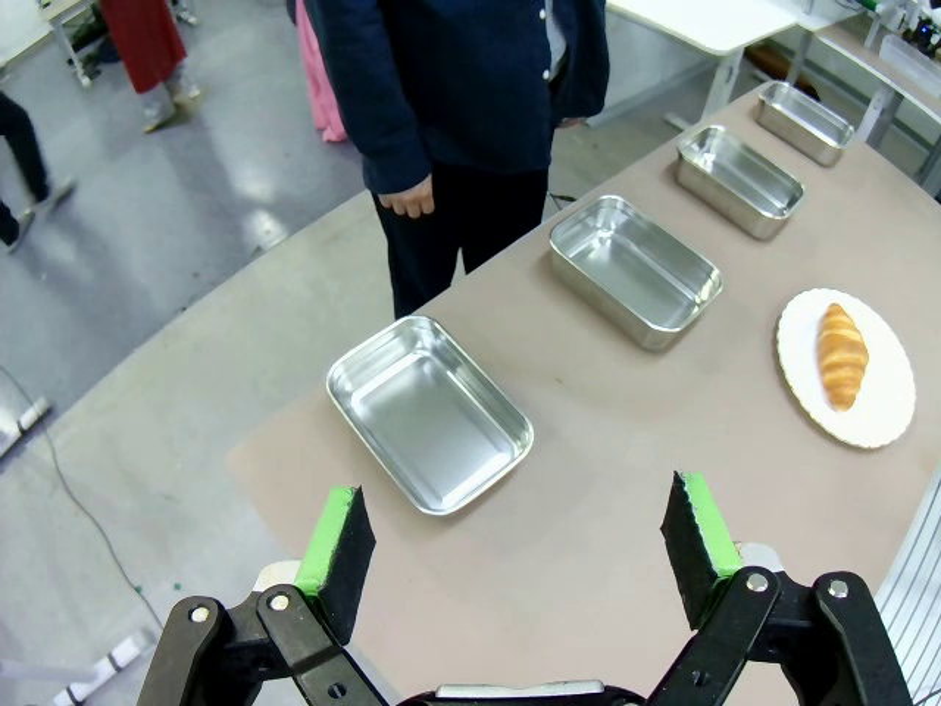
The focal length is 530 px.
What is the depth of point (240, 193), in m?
2.021
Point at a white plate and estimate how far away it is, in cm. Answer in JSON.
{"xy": [879, 415], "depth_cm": 50.8}
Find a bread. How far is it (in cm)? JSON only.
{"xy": [841, 352], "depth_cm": 51.9}
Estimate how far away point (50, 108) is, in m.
2.691
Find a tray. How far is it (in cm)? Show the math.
Location: (443, 430)
Edge pixels: (375, 454), (480, 371)
Size in pixels = √((480 − 375)² + (454 − 371)²) = 134 px
Actual size ≈ 12.8 cm
Depth = focal length × actual size / size in pixels = 530 × 12.8 / 134 = 50.6 cm
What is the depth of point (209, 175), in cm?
209.2
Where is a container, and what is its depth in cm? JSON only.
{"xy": [628, 268], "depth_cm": 61.1}
